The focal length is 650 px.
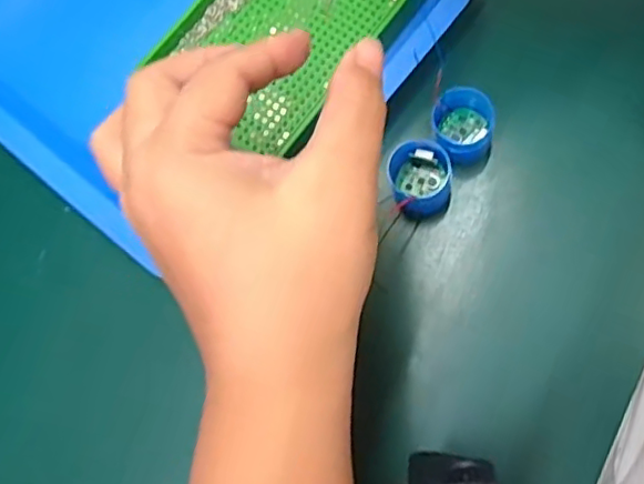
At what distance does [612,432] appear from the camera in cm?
34.8

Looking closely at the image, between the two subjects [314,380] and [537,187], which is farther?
[537,187]

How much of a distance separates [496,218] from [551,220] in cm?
3.3

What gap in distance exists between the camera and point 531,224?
365 millimetres

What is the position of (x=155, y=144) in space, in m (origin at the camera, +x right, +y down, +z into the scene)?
(-0.047, -0.029, 0.196)

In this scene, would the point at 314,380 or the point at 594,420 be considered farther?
the point at 594,420

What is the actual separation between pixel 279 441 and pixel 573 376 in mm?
224

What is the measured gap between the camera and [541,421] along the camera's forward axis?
0.342 metres

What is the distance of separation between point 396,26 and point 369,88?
131 millimetres

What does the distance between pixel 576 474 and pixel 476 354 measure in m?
0.080

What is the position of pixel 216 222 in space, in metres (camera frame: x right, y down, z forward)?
(-0.029, -0.006, 0.192)

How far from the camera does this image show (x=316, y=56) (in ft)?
1.067

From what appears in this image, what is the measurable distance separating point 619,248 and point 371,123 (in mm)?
230

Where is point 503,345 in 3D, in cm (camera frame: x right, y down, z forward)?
(10.1, 5.7, 35.3)

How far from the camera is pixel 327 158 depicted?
0.189 meters

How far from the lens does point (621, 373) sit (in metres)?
0.357

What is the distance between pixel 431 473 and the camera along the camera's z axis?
220mm

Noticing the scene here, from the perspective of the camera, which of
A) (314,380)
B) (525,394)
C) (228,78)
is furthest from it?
(525,394)

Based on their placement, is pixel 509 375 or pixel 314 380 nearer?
pixel 314 380

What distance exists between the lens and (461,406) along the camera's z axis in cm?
33.5

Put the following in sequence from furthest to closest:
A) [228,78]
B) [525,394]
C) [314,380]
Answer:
[525,394] → [228,78] → [314,380]

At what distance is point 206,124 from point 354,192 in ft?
0.161

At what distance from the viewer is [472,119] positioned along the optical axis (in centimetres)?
31.0
